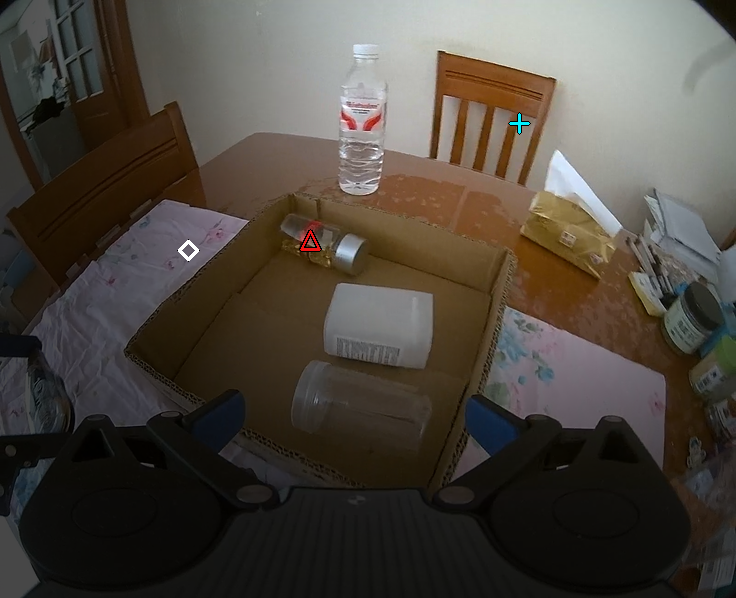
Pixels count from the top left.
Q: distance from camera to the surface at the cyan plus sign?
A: 90.1 cm
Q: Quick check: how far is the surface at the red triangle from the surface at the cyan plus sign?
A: 97.8 cm
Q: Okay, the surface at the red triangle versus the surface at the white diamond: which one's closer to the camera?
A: the surface at the red triangle
